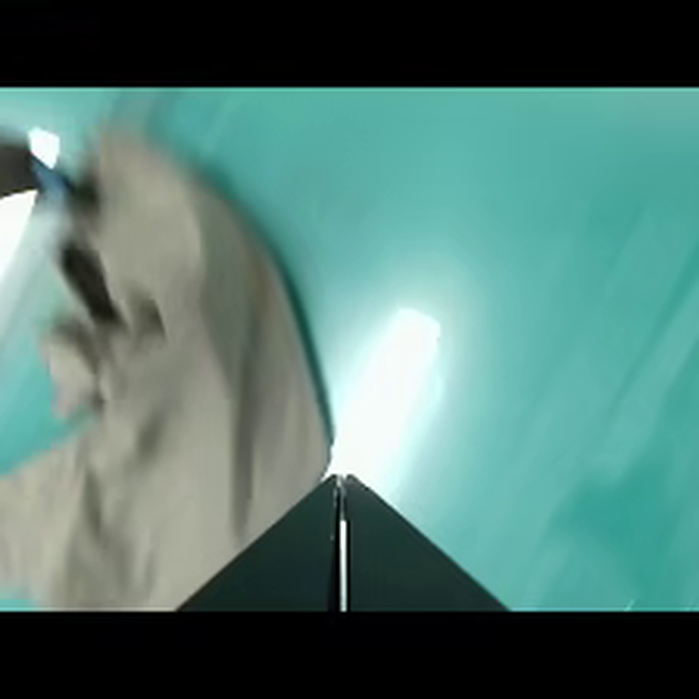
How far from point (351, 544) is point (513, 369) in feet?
1.11

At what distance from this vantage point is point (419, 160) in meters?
0.49

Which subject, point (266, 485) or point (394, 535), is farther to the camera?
point (266, 485)

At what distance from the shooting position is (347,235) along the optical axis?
0.51 metres

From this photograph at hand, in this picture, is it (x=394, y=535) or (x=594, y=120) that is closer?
(x=394, y=535)

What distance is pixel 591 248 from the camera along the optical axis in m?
0.44

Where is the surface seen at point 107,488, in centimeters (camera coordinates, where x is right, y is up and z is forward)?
(-15.8, -8.1, 57.9)

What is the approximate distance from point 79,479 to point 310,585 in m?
0.52

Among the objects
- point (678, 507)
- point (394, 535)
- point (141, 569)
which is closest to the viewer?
point (394, 535)

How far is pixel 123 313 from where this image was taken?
586 millimetres

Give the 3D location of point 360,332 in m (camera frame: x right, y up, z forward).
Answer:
(0.040, 0.039, 0.498)

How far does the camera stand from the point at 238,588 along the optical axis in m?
0.11

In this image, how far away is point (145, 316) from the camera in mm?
578

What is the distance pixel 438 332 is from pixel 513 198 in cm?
9.9

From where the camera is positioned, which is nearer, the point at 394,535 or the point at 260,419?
the point at 394,535

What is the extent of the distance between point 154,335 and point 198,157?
145 mm

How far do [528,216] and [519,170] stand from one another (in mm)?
33

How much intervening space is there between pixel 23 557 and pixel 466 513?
15.05 inches

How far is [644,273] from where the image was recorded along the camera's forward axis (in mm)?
429

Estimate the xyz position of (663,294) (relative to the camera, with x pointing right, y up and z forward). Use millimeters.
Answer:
(212, 55, 423)

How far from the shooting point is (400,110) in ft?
1.65

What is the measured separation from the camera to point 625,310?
43.0cm

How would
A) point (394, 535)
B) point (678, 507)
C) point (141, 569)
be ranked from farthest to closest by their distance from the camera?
point (141, 569) > point (678, 507) > point (394, 535)
